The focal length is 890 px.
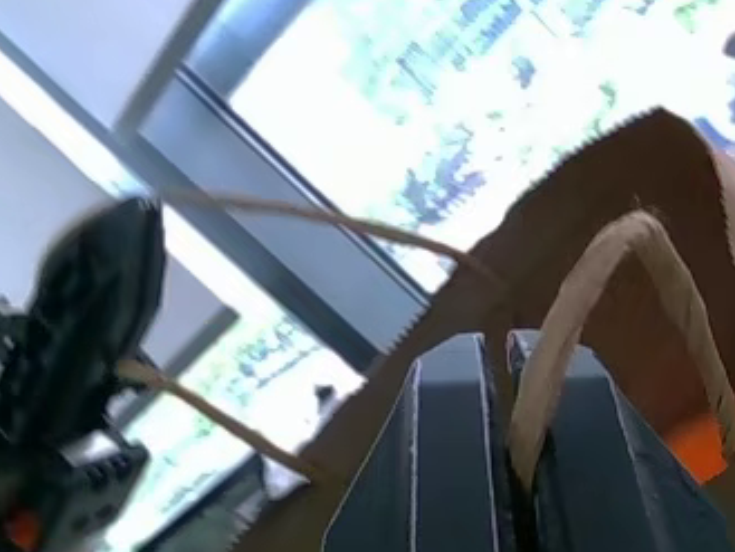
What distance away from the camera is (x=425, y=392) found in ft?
0.262

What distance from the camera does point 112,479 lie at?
26.1 centimetres

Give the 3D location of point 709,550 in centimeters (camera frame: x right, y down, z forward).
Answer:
(2.5, 2.0, 6.2)

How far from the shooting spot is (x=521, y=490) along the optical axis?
0.231 feet

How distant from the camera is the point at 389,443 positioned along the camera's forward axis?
75 mm

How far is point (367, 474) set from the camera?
73mm

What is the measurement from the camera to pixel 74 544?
10.60 inches

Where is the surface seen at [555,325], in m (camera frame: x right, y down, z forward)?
(0.017, 0.005, 0.081)

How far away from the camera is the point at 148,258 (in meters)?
0.230

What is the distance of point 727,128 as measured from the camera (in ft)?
1.619

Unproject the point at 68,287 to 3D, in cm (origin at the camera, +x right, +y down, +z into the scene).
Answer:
(-7.6, 0.3, 23.1)

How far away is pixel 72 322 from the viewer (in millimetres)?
232
